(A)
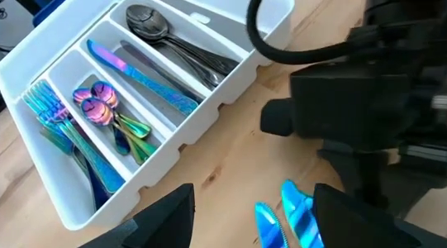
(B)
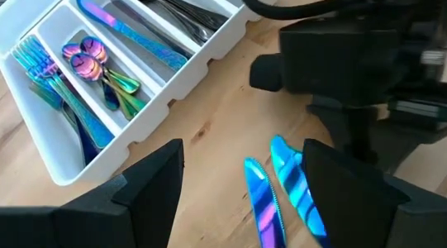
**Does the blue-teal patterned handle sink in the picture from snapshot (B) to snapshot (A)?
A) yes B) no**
A)

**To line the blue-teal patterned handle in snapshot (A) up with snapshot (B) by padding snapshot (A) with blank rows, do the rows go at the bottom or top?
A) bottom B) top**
A)

